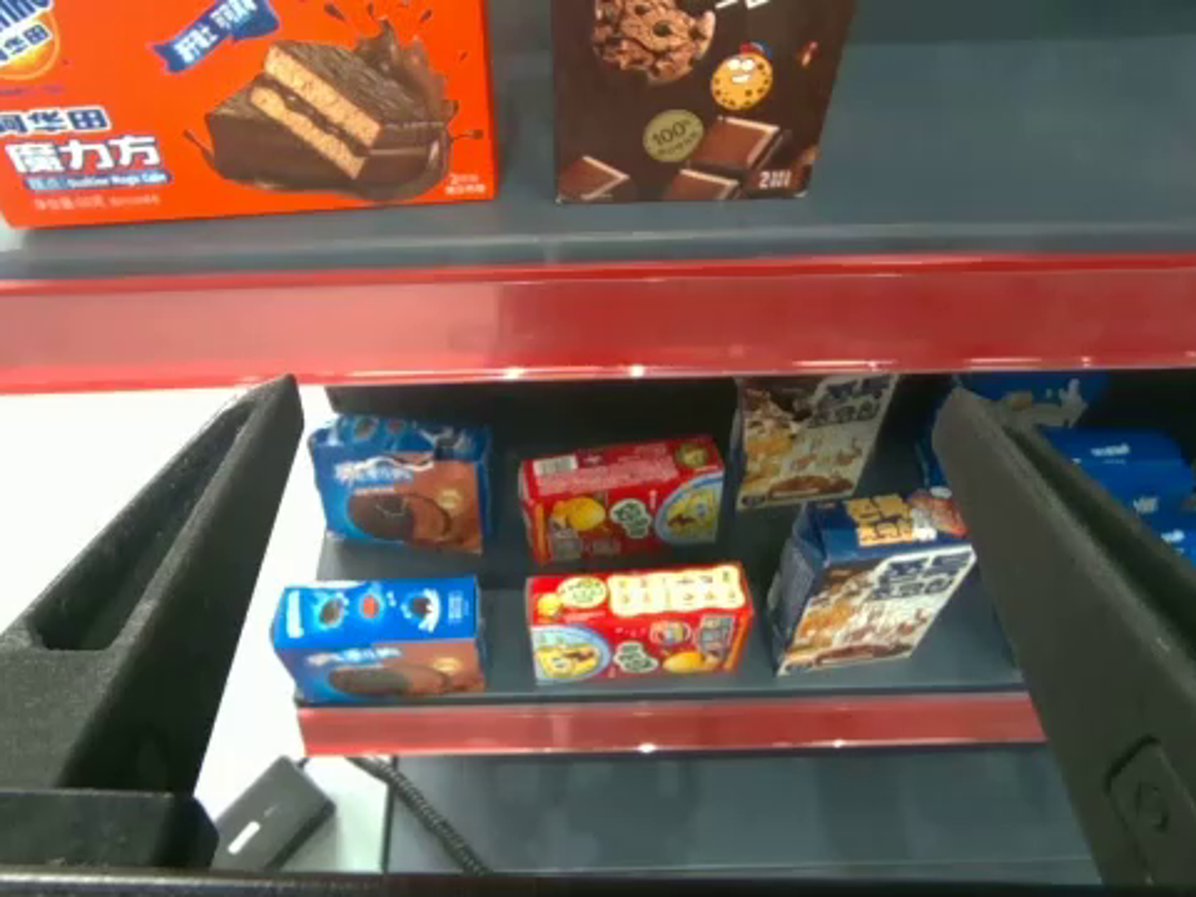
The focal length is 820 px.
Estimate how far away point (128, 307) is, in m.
0.27
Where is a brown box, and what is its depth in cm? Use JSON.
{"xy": [693, 78], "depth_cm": 24.4}
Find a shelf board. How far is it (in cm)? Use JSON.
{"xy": [1070, 213], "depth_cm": 27.3}
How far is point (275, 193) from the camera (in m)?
0.27
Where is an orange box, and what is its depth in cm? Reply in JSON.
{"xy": [168, 110], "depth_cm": 24.8}
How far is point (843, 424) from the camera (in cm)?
61.3
